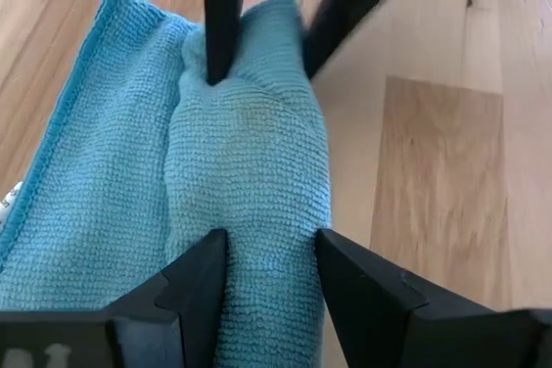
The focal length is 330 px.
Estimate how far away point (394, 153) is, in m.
0.129
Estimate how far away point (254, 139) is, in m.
0.116
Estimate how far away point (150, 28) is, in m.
0.151
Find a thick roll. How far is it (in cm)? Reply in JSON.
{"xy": [250, 153], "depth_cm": 11.4}
